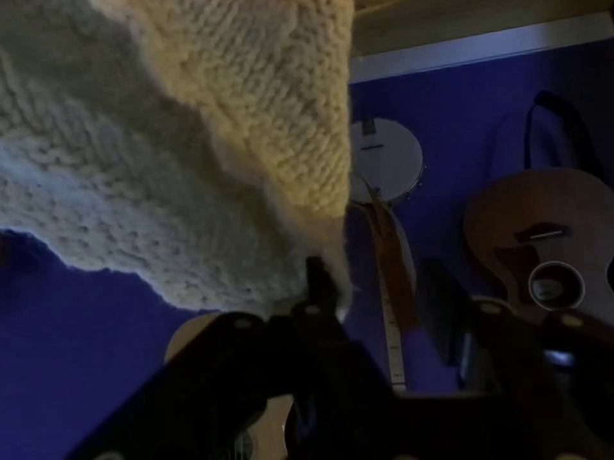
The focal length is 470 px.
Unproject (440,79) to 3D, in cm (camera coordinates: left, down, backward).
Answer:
(-46.5, -52.5, -165.7)

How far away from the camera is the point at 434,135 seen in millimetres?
1589

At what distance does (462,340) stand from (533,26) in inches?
71.06

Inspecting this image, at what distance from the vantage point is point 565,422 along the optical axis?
78mm

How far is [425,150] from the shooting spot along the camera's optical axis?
5.174 feet

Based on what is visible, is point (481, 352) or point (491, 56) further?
point (491, 56)

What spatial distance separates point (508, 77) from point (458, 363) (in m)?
1.685

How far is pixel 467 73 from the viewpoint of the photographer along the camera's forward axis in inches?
64.66

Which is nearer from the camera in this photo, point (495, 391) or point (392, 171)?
point (495, 391)

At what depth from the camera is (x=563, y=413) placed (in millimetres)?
81

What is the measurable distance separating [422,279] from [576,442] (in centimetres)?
9.1

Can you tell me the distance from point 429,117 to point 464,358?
158.9 cm

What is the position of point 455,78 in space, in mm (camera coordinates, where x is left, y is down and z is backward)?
(-510, -523, -1645)

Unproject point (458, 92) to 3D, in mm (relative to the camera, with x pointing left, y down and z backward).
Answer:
(-517, -471, -1625)

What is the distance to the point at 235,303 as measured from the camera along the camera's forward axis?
0.174 m

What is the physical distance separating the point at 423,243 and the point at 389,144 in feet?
1.167

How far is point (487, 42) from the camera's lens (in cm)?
164.6

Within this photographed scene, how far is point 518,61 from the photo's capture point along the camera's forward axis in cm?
160.8

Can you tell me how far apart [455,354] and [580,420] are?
0.057 metres

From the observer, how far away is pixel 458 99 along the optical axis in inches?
63.60
